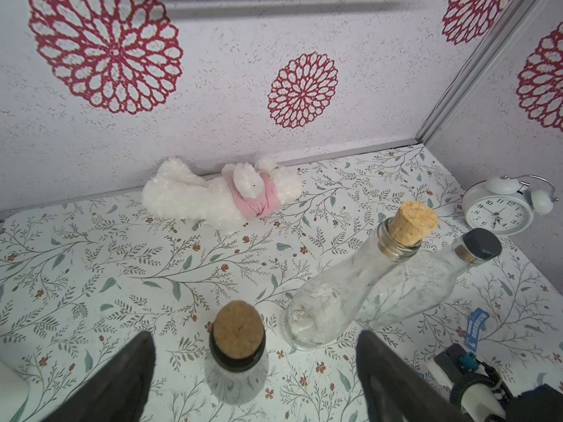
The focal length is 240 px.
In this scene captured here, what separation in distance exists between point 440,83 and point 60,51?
33.06 inches

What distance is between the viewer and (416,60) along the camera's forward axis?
23.21 inches

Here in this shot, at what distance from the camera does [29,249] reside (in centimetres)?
41.8

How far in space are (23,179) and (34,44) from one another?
0.916ft

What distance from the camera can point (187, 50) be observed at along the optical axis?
387 millimetres

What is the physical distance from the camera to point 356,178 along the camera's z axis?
2.090 ft

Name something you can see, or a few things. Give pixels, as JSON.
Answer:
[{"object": "dark bottle", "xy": [235, 380]}]

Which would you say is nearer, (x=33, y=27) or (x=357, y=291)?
(x=357, y=291)

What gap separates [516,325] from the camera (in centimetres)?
48.4

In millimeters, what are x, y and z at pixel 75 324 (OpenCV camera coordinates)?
(-348, 179, 368)

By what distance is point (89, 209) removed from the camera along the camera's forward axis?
48.2 centimetres

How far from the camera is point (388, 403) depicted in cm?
8.2

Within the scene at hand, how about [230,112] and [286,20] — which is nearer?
[286,20]

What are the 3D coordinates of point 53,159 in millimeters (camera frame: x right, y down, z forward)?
(-461, -99, 433)

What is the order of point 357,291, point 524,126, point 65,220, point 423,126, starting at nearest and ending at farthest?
point 357,291
point 65,220
point 524,126
point 423,126

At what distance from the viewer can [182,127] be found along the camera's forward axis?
489 mm

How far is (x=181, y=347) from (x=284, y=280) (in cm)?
20.6

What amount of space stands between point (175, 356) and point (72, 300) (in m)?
0.211
